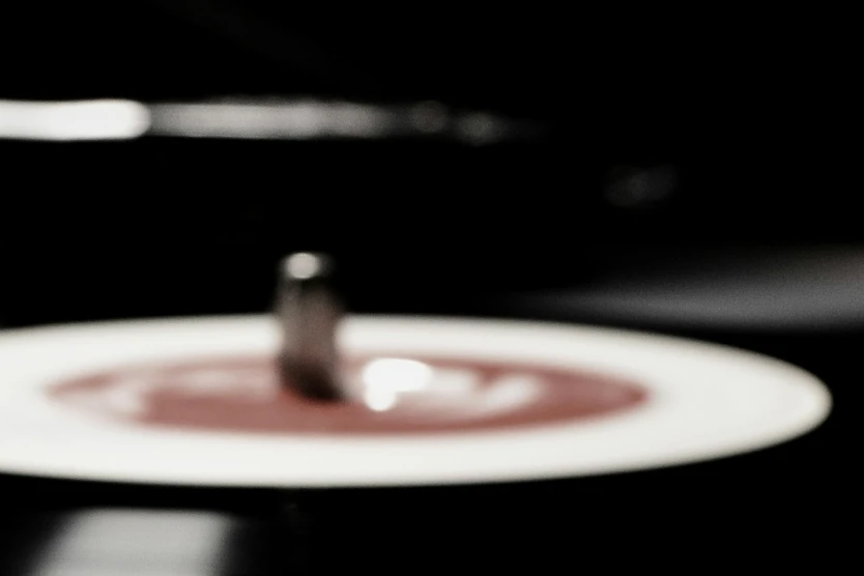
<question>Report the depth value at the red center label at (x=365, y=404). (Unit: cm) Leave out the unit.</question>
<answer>36.0</answer>
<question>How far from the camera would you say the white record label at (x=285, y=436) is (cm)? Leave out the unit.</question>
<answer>33.5</answer>
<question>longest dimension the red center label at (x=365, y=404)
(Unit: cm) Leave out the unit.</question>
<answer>5.8</answer>
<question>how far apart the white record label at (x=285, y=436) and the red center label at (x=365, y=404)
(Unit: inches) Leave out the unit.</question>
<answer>1.1</answer>
